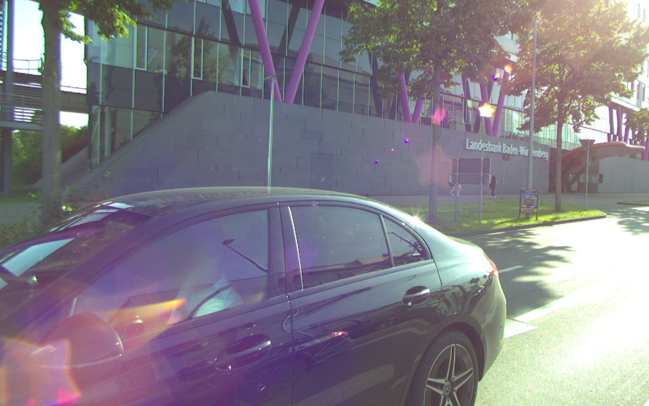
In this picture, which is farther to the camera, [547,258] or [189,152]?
[189,152]

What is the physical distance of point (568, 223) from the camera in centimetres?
1506

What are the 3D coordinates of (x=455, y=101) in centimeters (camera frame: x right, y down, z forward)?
(1088, -806, 3423)

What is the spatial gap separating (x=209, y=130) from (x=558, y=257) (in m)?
16.0

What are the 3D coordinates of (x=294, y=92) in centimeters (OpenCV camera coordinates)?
(-164, -585, 2291)

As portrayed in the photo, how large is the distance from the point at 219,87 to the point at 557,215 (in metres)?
17.3

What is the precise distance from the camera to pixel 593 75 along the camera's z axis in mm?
16599

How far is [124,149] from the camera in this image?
61.5 ft

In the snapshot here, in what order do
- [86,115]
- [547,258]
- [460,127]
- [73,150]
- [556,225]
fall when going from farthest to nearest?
1. [460,127]
2. [73,150]
3. [86,115]
4. [556,225]
5. [547,258]

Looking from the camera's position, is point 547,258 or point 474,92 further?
point 474,92

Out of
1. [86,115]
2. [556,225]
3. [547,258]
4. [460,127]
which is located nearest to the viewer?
[547,258]

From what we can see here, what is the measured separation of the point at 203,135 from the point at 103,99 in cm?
467

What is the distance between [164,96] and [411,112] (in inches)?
637

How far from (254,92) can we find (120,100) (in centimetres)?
685

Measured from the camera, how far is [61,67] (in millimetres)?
7453

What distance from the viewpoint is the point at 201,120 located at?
1970 centimetres

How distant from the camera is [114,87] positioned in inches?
772

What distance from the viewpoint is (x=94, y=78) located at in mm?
19125

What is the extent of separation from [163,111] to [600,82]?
19.6 m

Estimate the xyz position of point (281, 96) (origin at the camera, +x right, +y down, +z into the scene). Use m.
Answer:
(-2.32, -5.53, 22.57)

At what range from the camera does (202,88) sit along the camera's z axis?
71.7 feet

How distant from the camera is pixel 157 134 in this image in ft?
61.0

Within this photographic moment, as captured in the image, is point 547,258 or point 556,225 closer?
point 547,258
